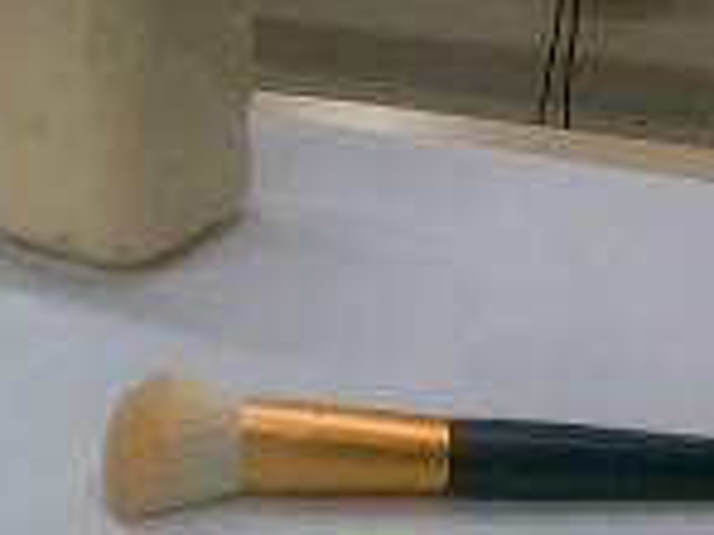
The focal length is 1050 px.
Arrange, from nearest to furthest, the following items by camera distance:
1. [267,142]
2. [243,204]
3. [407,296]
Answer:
[407,296], [243,204], [267,142]

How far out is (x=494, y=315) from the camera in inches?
12.83

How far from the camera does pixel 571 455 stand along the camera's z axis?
0.243 metres

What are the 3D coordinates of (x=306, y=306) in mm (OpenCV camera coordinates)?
(-16, 12, 329)

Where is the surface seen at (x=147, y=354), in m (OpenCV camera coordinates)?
(-0.061, 0.025, 0.299)

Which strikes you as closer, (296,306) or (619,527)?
(619,527)

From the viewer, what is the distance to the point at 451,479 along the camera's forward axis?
9.41 inches

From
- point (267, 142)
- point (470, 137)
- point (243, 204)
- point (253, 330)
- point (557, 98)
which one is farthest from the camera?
point (557, 98)

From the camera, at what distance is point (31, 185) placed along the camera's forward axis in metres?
0.340

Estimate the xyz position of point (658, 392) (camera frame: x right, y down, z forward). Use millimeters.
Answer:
(75, 33, 290)

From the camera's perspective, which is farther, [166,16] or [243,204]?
[243,204]

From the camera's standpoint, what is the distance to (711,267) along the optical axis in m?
0.359

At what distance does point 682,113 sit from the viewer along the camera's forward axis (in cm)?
150.8

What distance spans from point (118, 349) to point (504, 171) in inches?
7.70

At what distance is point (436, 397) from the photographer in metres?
0.284

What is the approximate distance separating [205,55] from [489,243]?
11.5 centimetres

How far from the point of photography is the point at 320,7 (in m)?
1.629

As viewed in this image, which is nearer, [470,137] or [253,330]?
[253,330]

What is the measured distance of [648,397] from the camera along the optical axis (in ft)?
0.946

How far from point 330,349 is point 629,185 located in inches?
6.64

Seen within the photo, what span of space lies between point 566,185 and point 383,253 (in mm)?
94
